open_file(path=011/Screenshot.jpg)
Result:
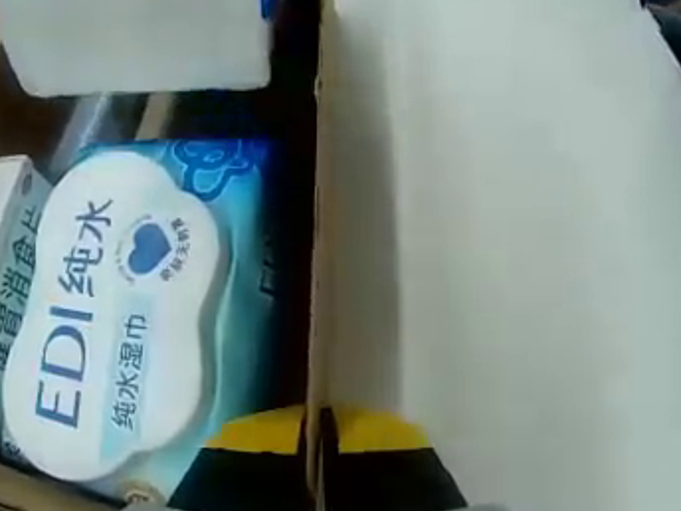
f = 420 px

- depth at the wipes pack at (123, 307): 11.0 cm.
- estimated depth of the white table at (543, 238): 18.3 cm.
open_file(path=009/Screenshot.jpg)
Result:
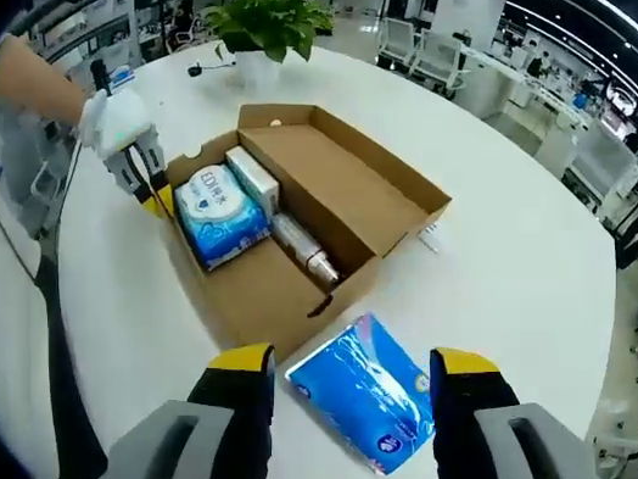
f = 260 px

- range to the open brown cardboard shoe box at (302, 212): 31.3 cm.
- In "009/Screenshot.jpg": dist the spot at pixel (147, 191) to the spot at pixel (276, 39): 52.5 cm.
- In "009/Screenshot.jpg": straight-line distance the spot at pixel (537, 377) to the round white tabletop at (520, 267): 19.5 cm.
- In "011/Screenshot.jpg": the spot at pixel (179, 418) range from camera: 10.0 cm.
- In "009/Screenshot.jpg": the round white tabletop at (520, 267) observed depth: 34.2 cm.
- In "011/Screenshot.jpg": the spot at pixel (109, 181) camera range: 12.6 cm.
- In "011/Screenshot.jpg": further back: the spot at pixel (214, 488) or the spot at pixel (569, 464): The spot at pixel (569, 464).
